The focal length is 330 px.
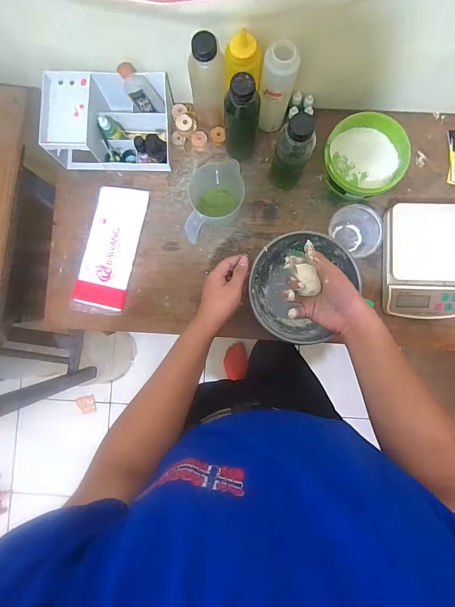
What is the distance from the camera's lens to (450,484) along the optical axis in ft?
1.259

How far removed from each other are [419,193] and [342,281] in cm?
34.2

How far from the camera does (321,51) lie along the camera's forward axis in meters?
0.573

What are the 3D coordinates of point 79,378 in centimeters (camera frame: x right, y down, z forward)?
(-46.6, 23.7, 103.9)

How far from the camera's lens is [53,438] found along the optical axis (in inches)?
57.83

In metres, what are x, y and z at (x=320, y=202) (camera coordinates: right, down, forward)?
(0.197, -0.214, 0.695)

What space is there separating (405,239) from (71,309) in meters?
0.692

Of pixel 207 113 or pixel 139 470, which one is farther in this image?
pixel 207 113

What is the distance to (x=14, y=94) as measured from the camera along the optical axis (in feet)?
2.093

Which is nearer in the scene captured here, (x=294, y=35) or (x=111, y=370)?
(x=294, y=35)

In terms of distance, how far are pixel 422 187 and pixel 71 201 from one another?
0.737 meters

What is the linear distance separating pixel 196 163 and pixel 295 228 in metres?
0.253

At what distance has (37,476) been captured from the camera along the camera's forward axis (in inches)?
56.05

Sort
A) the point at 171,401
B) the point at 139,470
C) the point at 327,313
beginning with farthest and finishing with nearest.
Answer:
the point at 327,313 > the point at 171,401 > the point at 139,470

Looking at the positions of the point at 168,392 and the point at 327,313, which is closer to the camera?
the point at 168,392

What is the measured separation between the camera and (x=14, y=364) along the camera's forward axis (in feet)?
4.282

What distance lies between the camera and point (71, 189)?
2.302ft

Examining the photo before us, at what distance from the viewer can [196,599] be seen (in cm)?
18.7

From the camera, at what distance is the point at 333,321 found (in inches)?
20.63

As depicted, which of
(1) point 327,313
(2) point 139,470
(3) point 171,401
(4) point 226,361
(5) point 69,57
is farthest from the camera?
(4) point 226,361

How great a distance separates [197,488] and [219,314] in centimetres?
28.7

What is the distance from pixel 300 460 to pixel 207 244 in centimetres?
47.6

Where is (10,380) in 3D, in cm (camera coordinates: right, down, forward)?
(-85.6, 30.4, 129.8)
